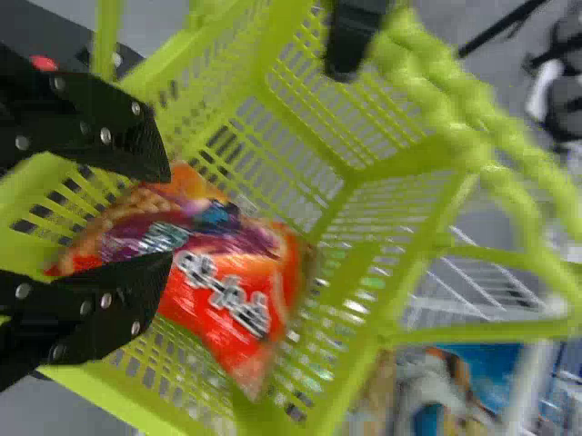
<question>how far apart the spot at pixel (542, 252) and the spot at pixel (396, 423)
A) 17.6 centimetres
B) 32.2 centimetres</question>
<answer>B</answer>
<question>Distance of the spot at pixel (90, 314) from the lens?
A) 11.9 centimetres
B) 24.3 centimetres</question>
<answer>A</answer>
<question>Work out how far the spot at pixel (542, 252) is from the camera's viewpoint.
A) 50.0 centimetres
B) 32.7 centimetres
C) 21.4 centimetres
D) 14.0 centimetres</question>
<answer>D</answer>
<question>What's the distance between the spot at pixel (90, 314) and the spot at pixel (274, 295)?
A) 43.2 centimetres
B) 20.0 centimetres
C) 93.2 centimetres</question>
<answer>B</answer>
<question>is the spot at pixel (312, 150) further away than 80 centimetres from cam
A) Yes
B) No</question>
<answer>B</answer>
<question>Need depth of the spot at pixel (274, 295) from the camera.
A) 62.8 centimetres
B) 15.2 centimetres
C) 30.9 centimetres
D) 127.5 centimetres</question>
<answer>C</answer>
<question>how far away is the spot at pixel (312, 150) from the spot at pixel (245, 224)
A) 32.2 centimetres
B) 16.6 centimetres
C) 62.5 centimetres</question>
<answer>B</answer>
